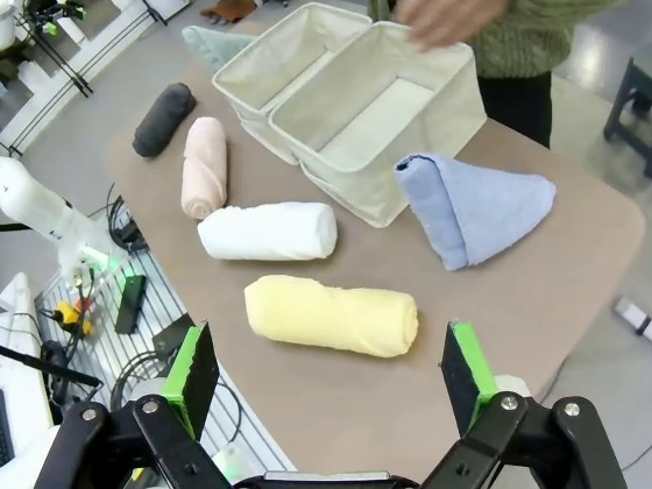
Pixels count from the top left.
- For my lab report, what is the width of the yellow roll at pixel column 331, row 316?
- 7.9 cm
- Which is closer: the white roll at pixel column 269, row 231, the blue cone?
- the blue cone
